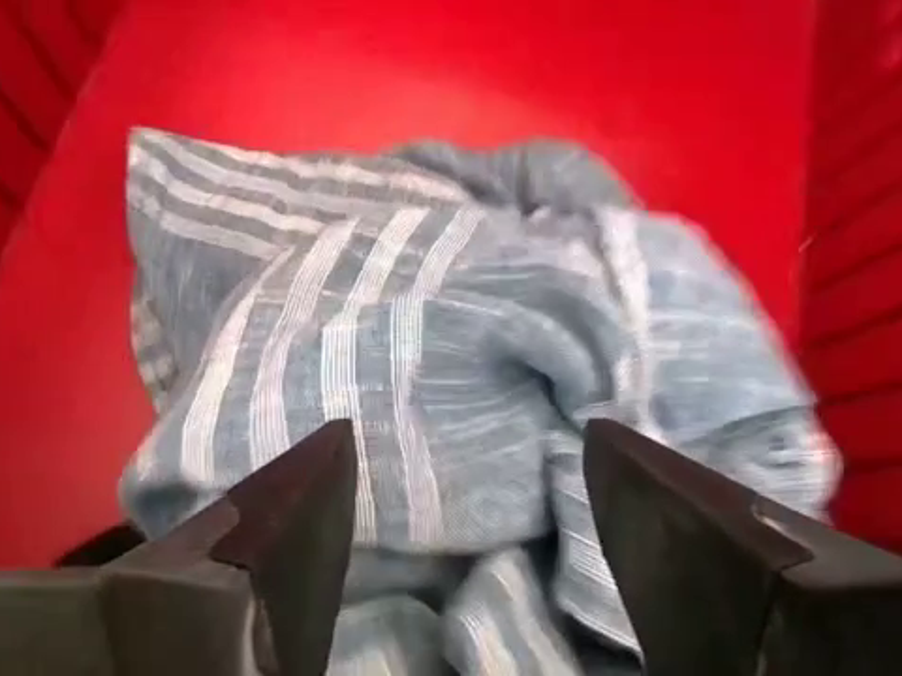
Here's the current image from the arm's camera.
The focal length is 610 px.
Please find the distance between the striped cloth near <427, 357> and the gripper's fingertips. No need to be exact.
approx. 0.06 m
